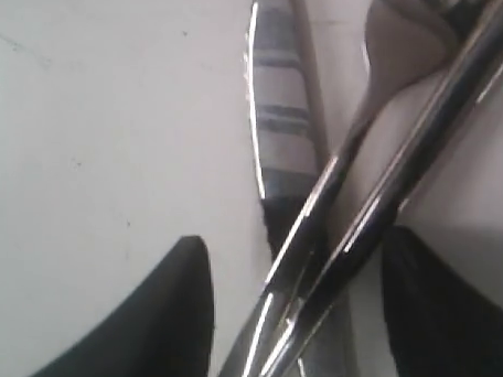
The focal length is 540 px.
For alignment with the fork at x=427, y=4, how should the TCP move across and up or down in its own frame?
Right 3.1 cm, up 6.2 cm.
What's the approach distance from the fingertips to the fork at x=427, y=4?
2.1 cm.
